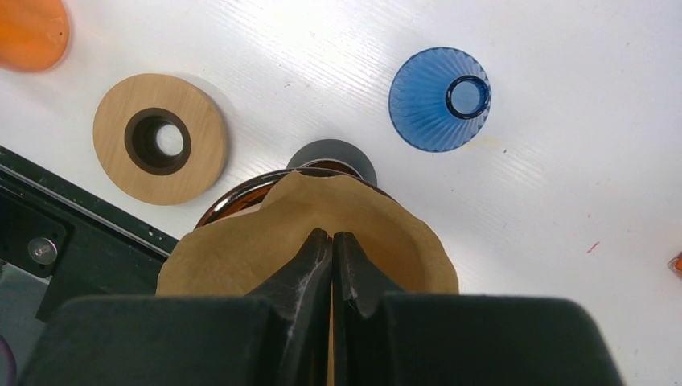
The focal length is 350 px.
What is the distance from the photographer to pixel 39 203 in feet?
1.167

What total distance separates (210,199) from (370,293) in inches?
12.09

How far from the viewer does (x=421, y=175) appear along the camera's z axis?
0.341 m

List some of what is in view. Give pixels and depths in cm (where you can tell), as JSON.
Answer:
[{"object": "brown paper coffee filter", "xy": [378, 233], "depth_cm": 13.2}, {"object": "blue ribbed cone", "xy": [440, 97]}]

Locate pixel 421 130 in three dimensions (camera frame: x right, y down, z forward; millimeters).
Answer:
(78, -56, 322)

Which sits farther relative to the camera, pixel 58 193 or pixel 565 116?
pixel 58 193

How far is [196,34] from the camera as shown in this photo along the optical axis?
317 mm

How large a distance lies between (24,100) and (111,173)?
0.390ft

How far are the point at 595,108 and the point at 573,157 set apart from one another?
0.047 metres

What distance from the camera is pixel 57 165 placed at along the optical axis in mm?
349

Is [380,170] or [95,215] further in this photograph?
[95,215]

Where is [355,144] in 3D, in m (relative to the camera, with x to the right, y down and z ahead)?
(0.016, -0.045, 0.336)

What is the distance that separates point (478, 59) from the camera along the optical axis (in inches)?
12.39

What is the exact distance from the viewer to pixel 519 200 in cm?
34.3

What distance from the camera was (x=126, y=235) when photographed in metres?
0.367

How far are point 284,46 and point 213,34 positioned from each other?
0.216 feet

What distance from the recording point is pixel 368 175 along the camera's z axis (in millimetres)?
329
